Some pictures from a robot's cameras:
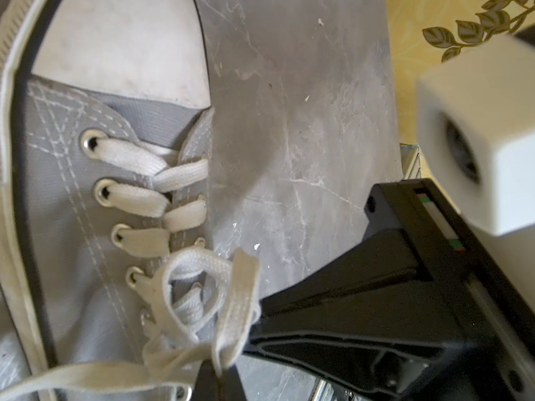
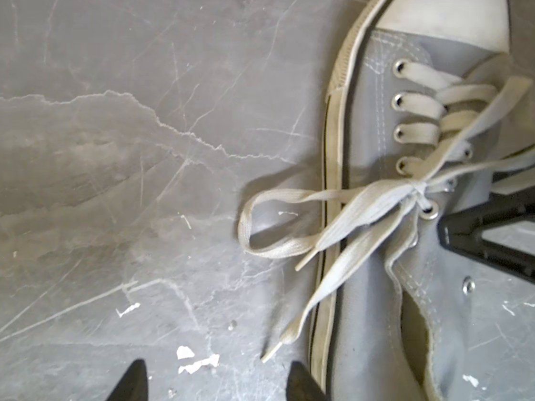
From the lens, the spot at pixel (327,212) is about 8 inches away.
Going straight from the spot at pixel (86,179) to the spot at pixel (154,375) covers 4 inches.
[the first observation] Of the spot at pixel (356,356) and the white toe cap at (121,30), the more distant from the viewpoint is the spot at pixel (356,356).
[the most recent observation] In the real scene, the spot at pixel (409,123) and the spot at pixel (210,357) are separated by 7 inches, point to point.
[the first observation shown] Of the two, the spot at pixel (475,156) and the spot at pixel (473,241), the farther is the spot at pixel (473,241).
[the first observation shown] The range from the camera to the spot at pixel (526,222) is 3 inches.
